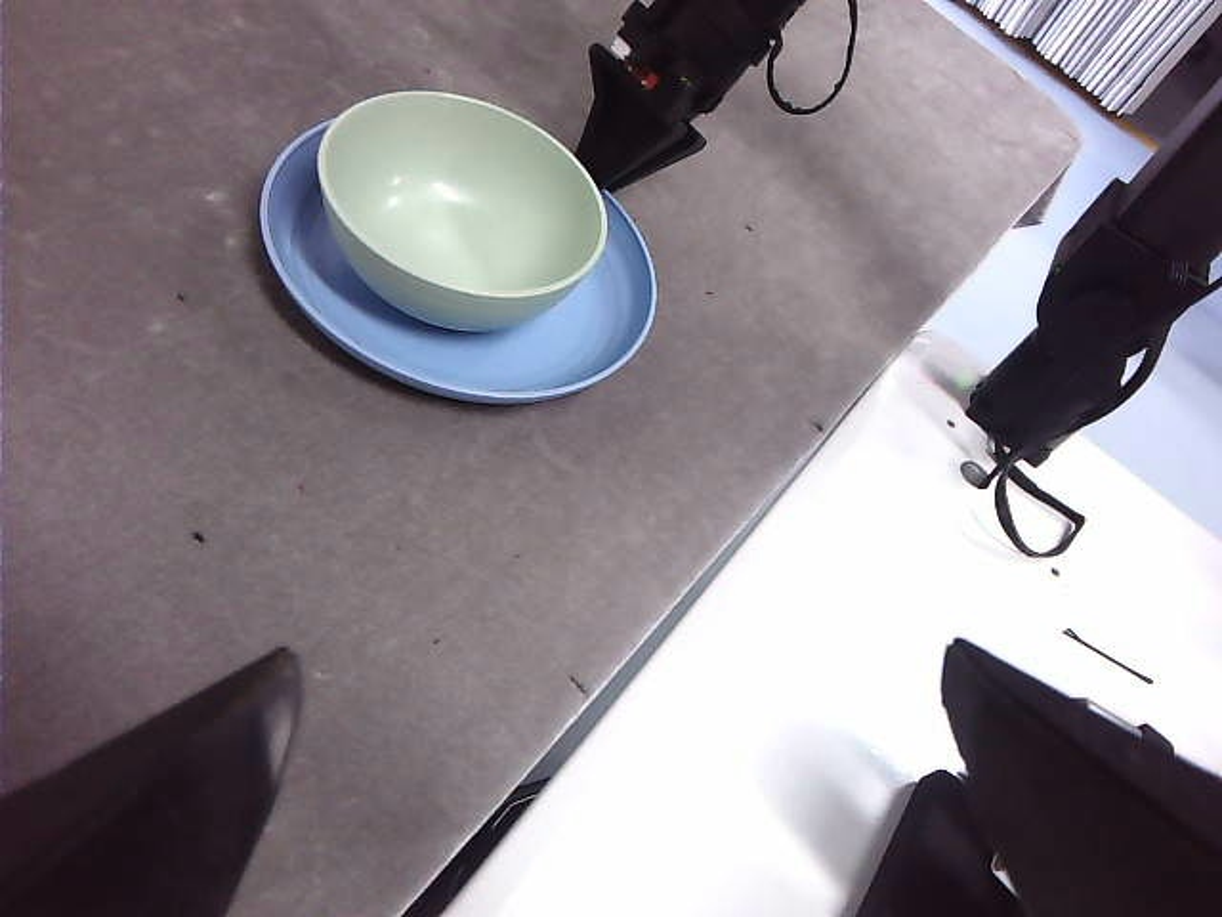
Is the bowl's width under 10 inches? -> Yes
